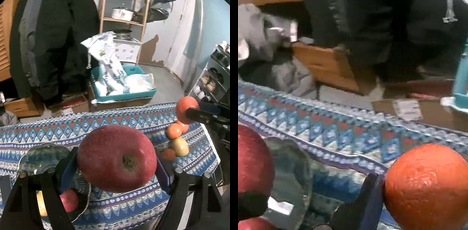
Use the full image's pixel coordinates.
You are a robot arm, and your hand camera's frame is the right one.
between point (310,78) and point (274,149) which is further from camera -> point (310,78)
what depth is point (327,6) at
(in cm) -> 70.3 cm
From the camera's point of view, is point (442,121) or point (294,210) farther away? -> point (442,121)
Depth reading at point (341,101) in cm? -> 112.7 cm
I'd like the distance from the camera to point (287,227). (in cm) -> 40.5 cm
